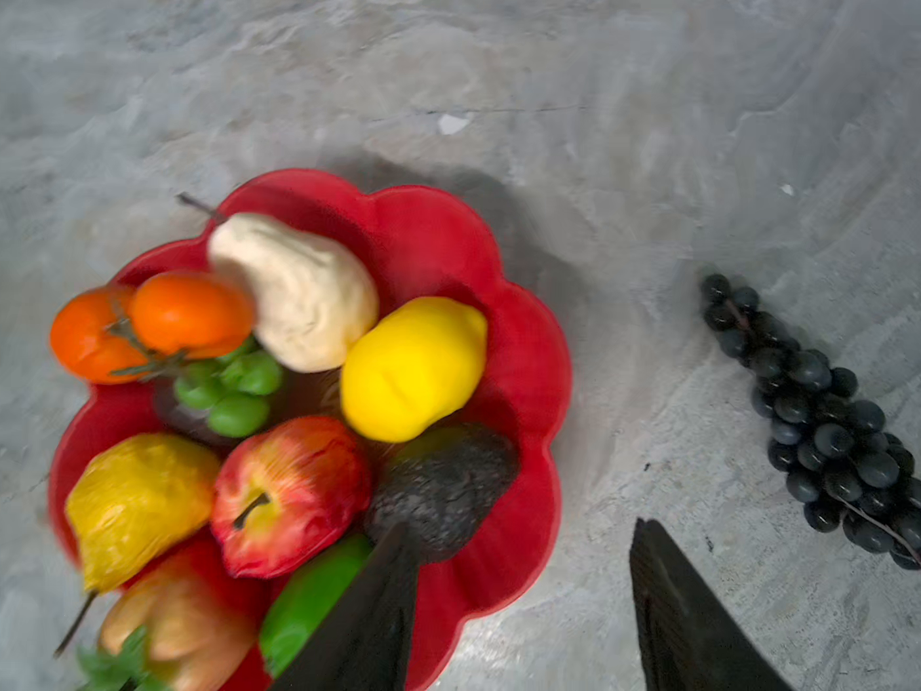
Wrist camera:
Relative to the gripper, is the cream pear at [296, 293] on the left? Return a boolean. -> true
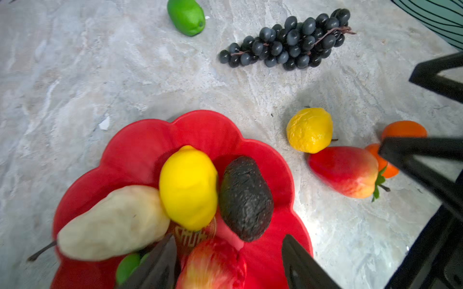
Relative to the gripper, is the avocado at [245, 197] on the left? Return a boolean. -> false
